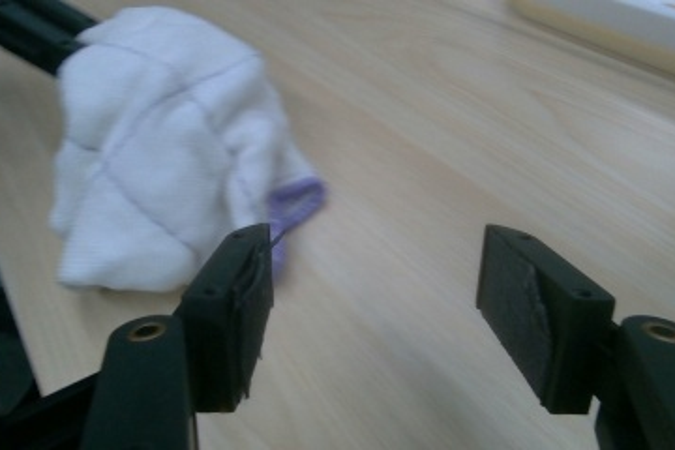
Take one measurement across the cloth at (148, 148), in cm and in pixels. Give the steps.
True span ≈ 10.7 cm
Edges: (54, 194), (274, 89)
Apparent span = √((274 − 54)² + (194 − 89)²) = 244 px
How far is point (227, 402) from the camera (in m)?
0.070
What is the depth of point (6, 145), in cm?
24.4
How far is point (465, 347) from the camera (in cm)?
14.3
